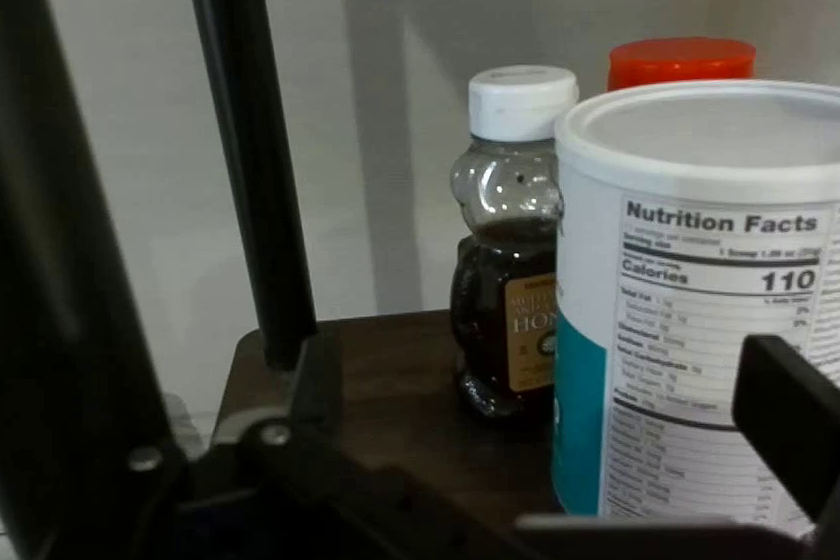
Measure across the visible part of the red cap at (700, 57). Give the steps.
Physical size ≈ 5.3 cm
Endpoints: (610, 66), (755, 53)
Size in the image = sqrt((755 - 610)^2 + (66 - 53)^2) = 146 px
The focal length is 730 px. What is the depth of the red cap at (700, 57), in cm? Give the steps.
Depth = focal length * physical size / size in the image = 730 * 5.3 / 146 = 26.5 cm
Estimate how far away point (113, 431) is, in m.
0.113
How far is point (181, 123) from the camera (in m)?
0.471
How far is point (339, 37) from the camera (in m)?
0.457
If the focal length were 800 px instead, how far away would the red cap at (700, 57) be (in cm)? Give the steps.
Depth = focal length * physical size / size in the image = 800 * 5.3 / 146 = 29.0 cm
